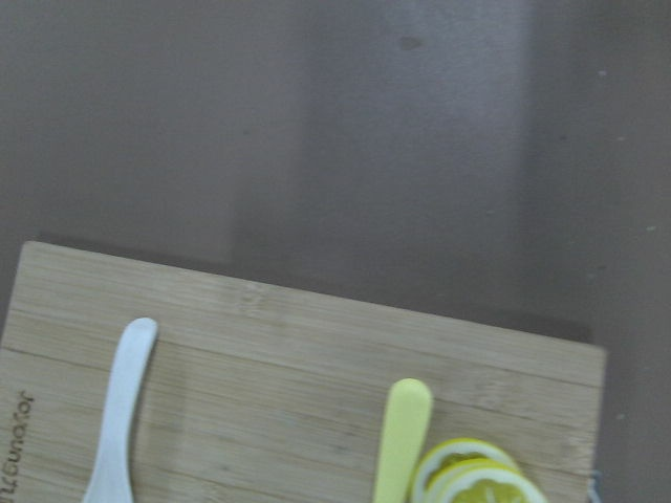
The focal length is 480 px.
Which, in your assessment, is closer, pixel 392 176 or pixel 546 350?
pixel 546 350

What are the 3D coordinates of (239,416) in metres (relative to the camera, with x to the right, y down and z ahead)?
(-0.052, 0.090, 0.261)

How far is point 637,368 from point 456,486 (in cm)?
11.8

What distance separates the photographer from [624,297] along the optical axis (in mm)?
263

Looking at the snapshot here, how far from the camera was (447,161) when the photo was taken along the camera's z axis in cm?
27.9

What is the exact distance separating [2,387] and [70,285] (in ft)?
0.228

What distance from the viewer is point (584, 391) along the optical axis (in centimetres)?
24.7

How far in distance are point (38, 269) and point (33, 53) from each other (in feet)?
0.474

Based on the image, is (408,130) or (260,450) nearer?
(260,450)

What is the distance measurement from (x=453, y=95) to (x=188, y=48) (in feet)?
0.544

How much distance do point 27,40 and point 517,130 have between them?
315 millimetres

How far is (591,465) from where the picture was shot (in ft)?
0.801

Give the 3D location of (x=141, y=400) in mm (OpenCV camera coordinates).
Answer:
(-108, 83, 267)

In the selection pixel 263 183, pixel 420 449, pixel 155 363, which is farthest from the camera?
pixel 263 183

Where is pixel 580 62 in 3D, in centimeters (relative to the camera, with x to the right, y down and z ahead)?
(13.9, -10.7, 27.6)

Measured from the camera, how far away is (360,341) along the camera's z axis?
25.9 centimetres

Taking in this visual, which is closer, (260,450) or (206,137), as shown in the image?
(260,450)

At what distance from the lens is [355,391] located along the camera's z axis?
10.06 inches

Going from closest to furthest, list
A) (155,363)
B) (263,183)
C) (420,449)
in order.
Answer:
(420,449) < (155,363) < (263,183)

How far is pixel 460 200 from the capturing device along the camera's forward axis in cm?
27.6

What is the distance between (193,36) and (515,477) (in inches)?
12.10

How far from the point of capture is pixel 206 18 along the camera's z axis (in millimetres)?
303

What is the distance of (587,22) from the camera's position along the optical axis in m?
0.278
